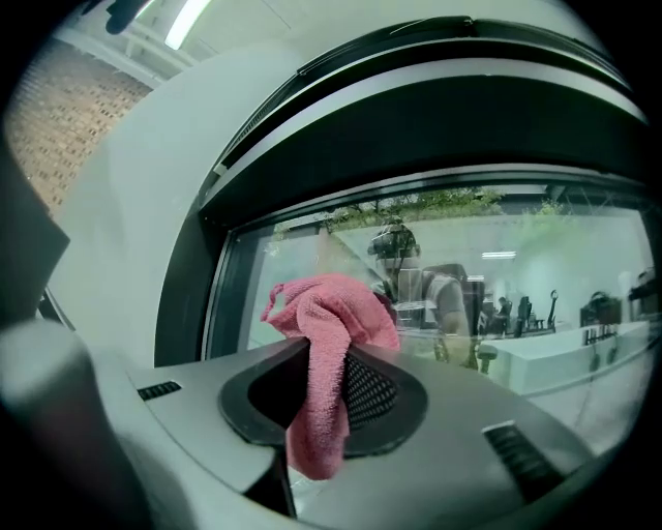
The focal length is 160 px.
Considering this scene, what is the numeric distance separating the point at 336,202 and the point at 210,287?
30.1cm

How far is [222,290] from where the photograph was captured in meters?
0.297

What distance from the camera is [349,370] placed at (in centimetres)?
8.8

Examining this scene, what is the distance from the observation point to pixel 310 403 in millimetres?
85

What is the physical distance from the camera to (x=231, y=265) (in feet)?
1.034

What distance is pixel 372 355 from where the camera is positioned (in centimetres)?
7.7

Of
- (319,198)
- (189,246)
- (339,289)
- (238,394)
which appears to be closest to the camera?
(238,394)

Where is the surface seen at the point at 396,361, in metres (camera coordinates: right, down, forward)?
(0.035, 0.050, 0.067)

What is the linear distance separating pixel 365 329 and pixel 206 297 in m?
0.326

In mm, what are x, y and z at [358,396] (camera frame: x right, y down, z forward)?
(19, 81, 76)

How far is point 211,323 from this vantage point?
0.267m

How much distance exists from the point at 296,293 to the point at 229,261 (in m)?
0.285

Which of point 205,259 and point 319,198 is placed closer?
point 319,198

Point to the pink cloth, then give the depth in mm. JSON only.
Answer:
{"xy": [333, 312], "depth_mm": 99}

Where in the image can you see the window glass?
(517, 281)

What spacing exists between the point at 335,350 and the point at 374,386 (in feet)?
0.108

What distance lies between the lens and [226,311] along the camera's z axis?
299 millimetres

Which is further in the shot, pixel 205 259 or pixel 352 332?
pixel 205 259

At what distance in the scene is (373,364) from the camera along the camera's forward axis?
70mm
